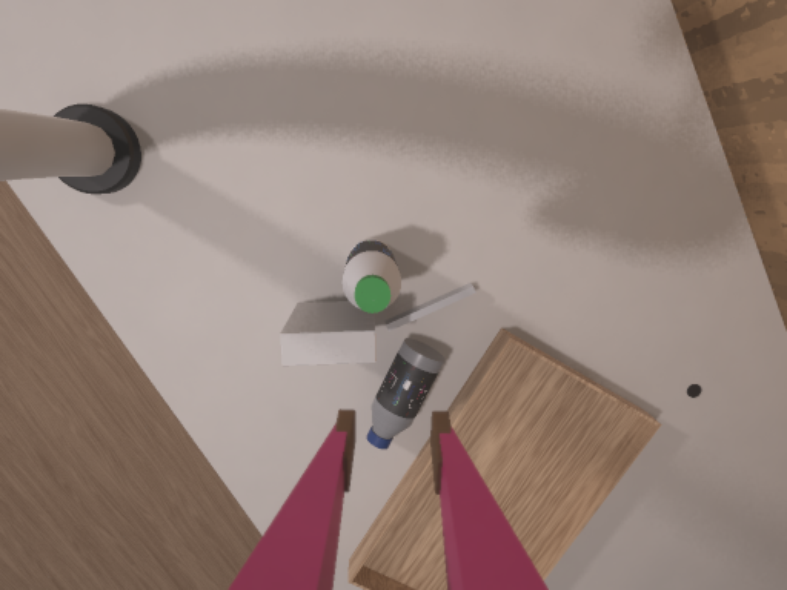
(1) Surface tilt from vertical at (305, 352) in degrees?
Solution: Approx. 90°
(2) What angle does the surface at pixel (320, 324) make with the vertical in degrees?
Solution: Approx. 1°
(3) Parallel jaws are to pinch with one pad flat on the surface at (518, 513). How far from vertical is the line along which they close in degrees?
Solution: Approx. 0°
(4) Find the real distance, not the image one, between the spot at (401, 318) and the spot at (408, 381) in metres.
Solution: Approx. 0.072 meters
